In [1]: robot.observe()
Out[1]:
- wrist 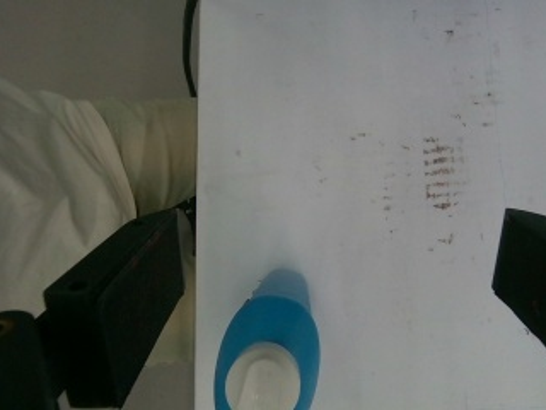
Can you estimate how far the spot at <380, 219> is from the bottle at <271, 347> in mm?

The vector from the bottle at <271, 347> to the spot at <380, 219> has a length of 229mm.

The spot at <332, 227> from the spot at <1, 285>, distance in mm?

The direct distance between the spot at <332, 227> and the spot at <1, 285> works out to 328mm.

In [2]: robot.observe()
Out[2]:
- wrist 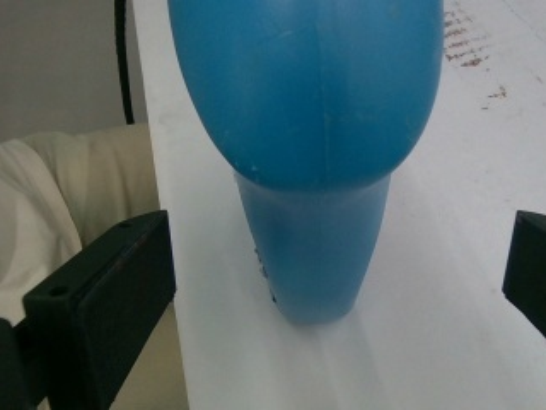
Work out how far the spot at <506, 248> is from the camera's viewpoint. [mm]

The camera is separated from the spot at <506, 248> by 202mm.

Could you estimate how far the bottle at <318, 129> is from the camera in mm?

From the viewpoint of this photo, the bottle at <318, 129> is 60mm away.

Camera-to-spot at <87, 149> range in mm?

The spot at <87, 149> is at a depth of 431mm.

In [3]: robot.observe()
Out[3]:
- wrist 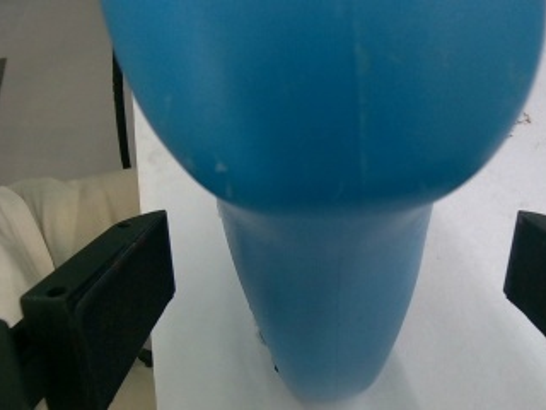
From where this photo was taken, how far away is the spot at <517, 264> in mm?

From the lens, the spot at <517, 264> is about 88mm away.

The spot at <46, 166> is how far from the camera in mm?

From where the picture was taken, the spot at <46, 166> is about 1270mm away.

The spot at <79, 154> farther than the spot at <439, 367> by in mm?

Compared with the spot at <439, 367>, the spot at <79, 154> is farther from the lens by 1125mm.

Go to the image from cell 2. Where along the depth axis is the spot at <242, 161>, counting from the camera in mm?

The distance between the lens and the spot at <242, 161> is 66mm.

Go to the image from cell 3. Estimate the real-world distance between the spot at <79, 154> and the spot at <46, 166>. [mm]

distance from the spot at <79, 154> to the spot at <46, 166> is roughly 105mm

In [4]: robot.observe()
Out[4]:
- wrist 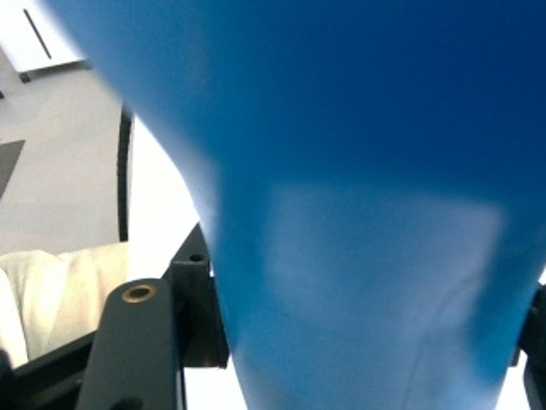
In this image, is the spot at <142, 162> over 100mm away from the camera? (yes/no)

Yes

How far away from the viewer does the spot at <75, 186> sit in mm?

In this image, the depth of the spot at <75, 186> is roughly 1453mm.

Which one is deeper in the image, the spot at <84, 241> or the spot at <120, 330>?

Between the spot at <84, 241> and the spot at <120, 330>, the one that lies farther from the camera is the spot at <84, 241>.

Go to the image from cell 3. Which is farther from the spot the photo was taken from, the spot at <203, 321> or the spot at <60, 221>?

Seen from the camera, of the spot at <203, 321> and the spot at <60, 221> the further one is the spot at <60, 221>.

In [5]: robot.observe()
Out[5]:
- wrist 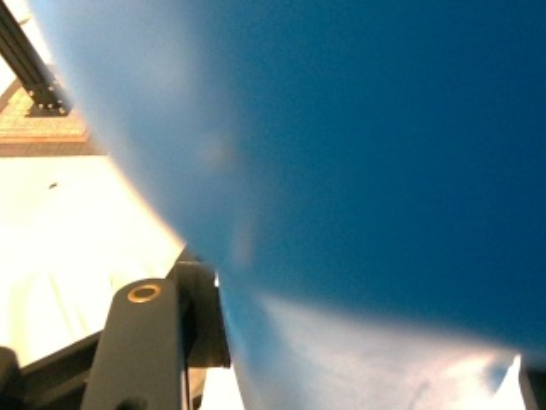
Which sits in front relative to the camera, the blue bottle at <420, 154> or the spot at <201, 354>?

Of the two, the blue bottle at <420, 154> and the spot at <201, 354>, the one nearest the camera is the blue bottle at <420, 154>.

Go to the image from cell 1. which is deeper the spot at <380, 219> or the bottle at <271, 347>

In terms of distance to the camera, between the spot at <380, 219> and the bottle at <271, 347> the larger belongs to the spot at <380, 219>.

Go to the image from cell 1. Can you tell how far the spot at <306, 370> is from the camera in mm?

The estimated depth of the spot at <306, 370> from the camera is 178mm.

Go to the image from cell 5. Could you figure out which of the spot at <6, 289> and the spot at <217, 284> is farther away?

Between the spot at <6, 289> and the spot at <217, 284>, the more distant from the lens is the spot at <6, 289>.

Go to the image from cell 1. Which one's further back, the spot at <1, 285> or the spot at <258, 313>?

Of the spot at <1, 285> and the spot at <258, 313>, the camera is farther from the spot at <1, 285>.

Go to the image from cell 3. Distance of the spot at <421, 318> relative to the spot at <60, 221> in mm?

Measured in 3D, the distance from the spot at <60, 221> to the spot at <421, 318> is 359mm.

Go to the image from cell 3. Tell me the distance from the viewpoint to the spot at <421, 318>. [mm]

The depth of the spot at <421, 318> is 171mm.

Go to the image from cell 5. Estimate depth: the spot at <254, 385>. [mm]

Along the camera's viewing axis, the spot at <254, 385> is 86mm out.

